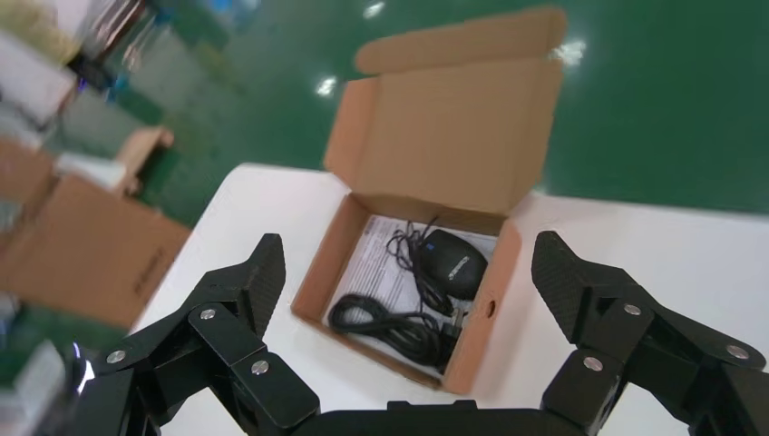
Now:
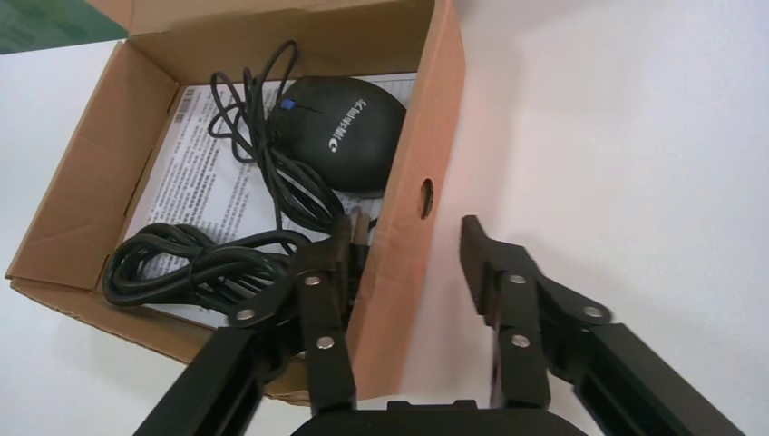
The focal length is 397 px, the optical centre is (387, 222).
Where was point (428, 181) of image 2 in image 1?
[493, 301]
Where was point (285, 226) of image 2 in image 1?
[424, 310]
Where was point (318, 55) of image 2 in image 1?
[447, 219]
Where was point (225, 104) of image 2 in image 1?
[394, 232]
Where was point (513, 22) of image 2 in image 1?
[549, 220]
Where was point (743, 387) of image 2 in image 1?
hidden
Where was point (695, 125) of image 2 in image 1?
hidden
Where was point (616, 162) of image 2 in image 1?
hidden
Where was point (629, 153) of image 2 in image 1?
hidden
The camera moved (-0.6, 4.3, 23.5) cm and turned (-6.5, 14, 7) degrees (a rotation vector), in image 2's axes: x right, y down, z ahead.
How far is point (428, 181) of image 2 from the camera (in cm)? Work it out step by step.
In image 1: (493, 301)
Lens distortion: small
Without the rotation = (493, 301) rotated by (6.5, -14, -7) degrees = (399, 246)
Shift in y = 246 - 181 = 65 px
Pixels from centre = 246 - 222 = 24 px
Depth = (focal length * move down - pixels from centre * move ahead) / shift = (397 * 4.3 - 24 * 23.5) / 65 = (1707.1 - 564) / 65 = 1143.1 / 65 = 17.6 cm
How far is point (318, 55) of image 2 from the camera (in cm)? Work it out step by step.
In image 1: (447, 219)
Lens distortion: small
Without the rotation = (447, 219) rotated by (6.5, -14, -7) degrees = (346, 172)
Shift in y = 172 - 55 = 117 px
Pixels from centre = 172 - 222 = -50 px
Depth = (focal length * move down - pixels from centre * move ahead) / shift = (397 * 4.3 - (-50) * 23.5) / 117 = (1707.1 - (-1175)) / 117 = 2882.1 / 117 = 24.6 cm
